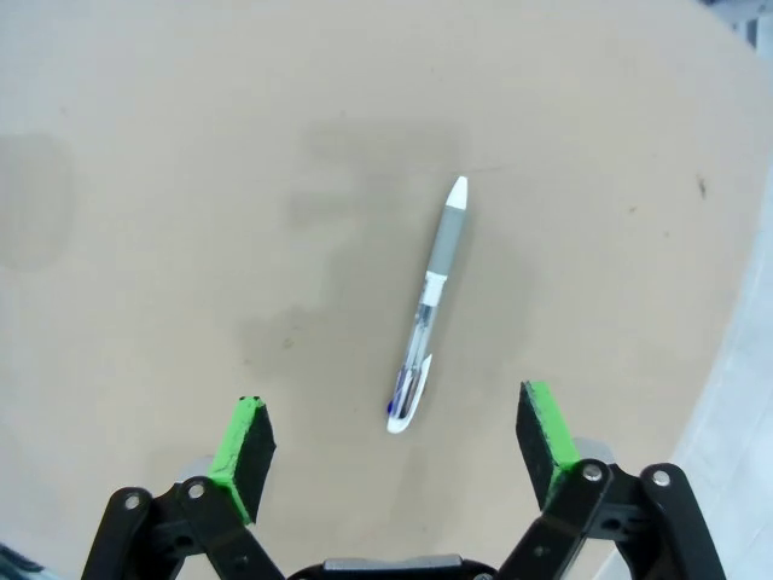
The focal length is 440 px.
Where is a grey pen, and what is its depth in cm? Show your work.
Location: (412, 377)
Edge pixels: (396, 432), (466, 178)
Span in the image = √((466 − 396)² + (432 − 178)²) = 263 px
True span ≈ 15.0 cm
Depth = focal length × true span / span in the image = 440 × 15.0 / 263 = 25.1 cm
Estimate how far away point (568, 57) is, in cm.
20.7
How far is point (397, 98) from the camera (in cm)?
20.5
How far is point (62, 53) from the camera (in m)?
0.17
